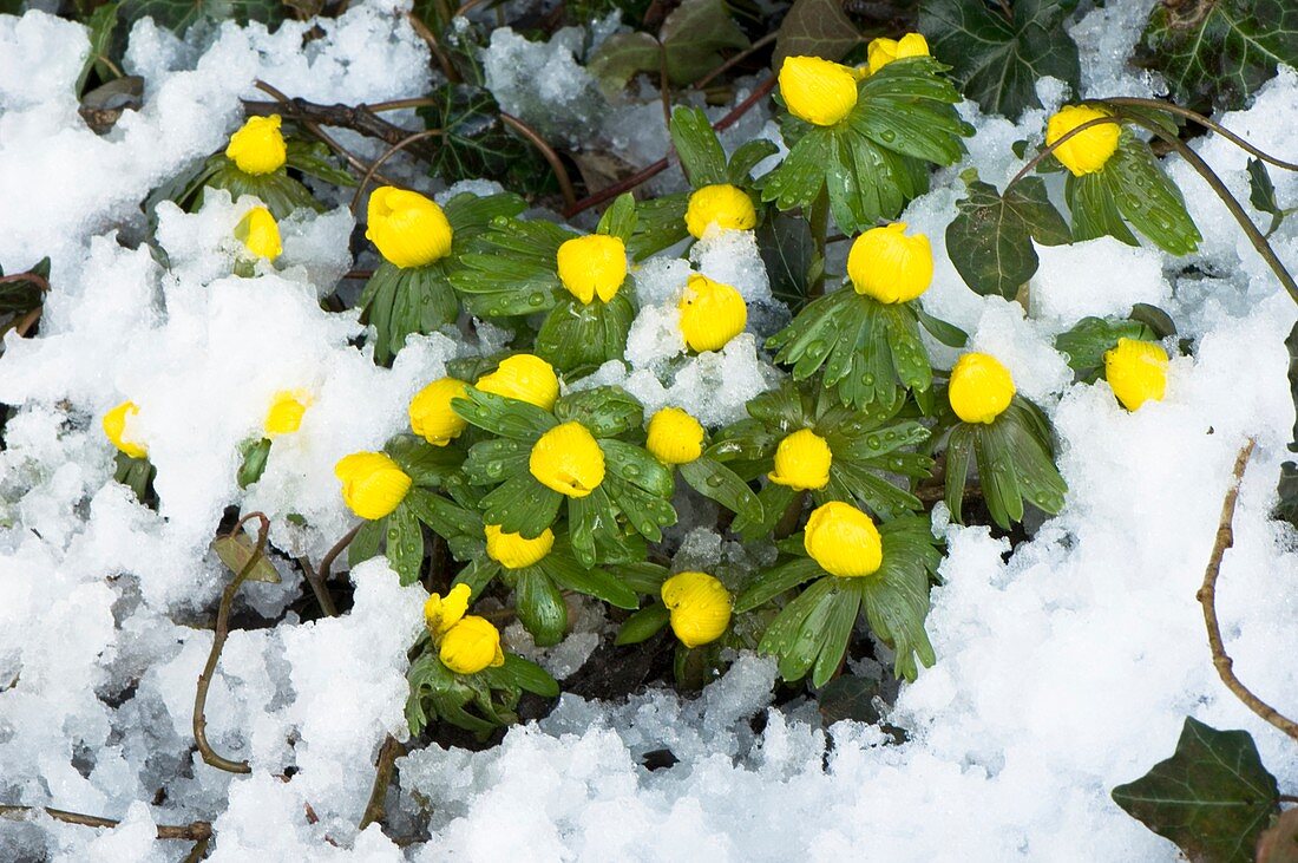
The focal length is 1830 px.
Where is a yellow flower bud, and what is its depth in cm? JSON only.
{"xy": [891, 263], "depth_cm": 42.8}
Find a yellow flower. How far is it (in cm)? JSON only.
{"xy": [407, 227], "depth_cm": 46.8}
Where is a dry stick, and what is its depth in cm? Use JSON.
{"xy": [217, 651], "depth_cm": 46.2}
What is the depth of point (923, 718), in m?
0.446
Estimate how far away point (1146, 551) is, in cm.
44.9
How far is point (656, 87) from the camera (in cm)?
58.4
